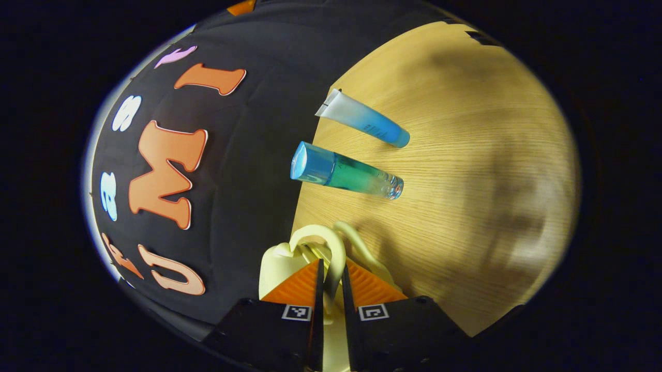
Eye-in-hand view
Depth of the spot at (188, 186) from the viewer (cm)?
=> 40.8
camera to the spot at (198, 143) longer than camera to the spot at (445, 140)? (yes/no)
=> yes
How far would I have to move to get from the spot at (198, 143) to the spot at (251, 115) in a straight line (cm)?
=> 22.4
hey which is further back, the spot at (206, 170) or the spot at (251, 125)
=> spot at (251, 125)
